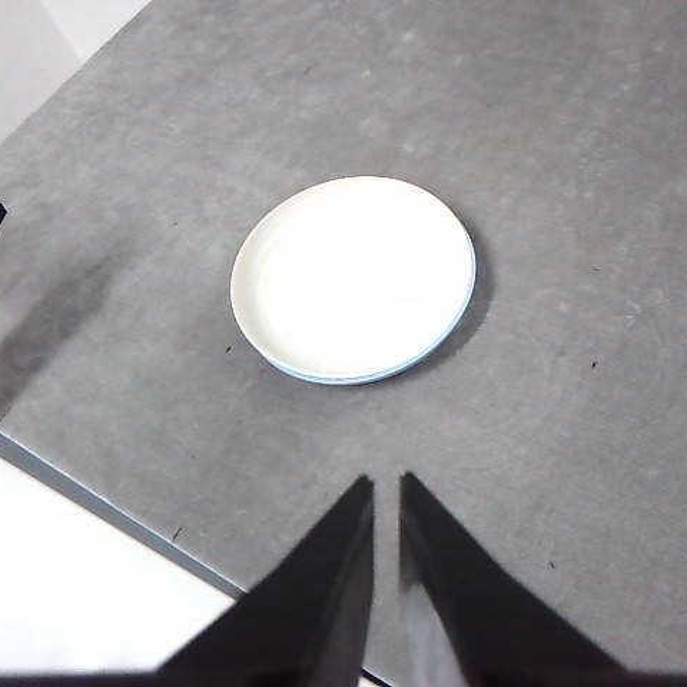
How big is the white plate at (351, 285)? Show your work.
Real span ≈ 19.7 cm
Opposite edges: (270, 362), (434, 198)
Span in the image = √((434 - 270)² + (362 - 198)²) = 232 px
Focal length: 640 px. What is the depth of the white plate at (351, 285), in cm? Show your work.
Distance from the camera = focal length · real span / span in the image = 640 · 19.7 / 232 = 54.3 cm
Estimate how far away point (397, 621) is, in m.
0.41
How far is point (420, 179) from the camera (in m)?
0.61
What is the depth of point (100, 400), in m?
0.56
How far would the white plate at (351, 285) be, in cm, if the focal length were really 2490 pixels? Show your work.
Distance from the camera = focal length · real span / span in the image = 2490 · 19.7 / 232 = 211.4 cm
